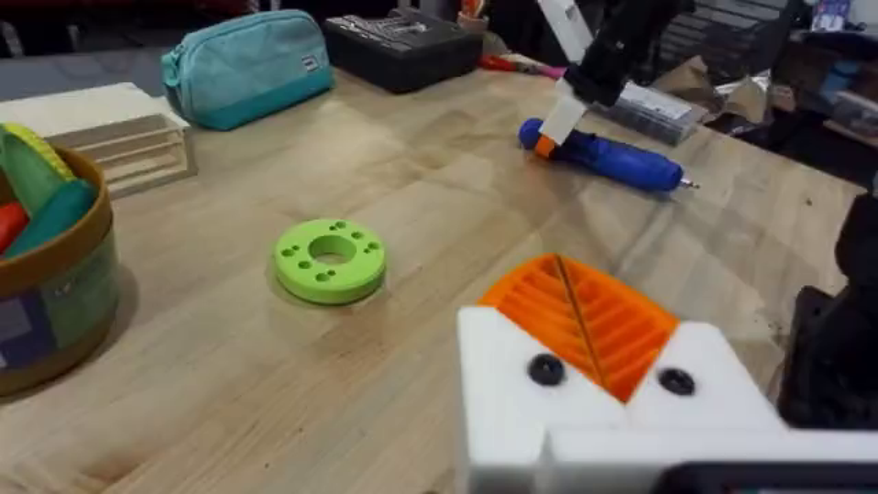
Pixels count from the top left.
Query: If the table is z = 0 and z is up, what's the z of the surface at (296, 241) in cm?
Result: About 2.1 cm.
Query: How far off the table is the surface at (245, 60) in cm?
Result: About 6.4 cm.
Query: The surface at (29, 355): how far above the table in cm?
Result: About 3.5 cm.
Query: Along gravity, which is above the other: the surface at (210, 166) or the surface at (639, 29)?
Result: The surface at (639, 29).
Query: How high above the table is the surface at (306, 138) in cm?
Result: About 0.0 cm.
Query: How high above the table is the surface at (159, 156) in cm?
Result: About 2.2 cm.
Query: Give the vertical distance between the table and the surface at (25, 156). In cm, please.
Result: About 10.4 cm.
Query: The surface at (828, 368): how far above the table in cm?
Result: About 1.7 cm.
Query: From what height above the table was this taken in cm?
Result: About 28.0 cm.
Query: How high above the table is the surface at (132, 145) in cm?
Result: About 3.5 cm.
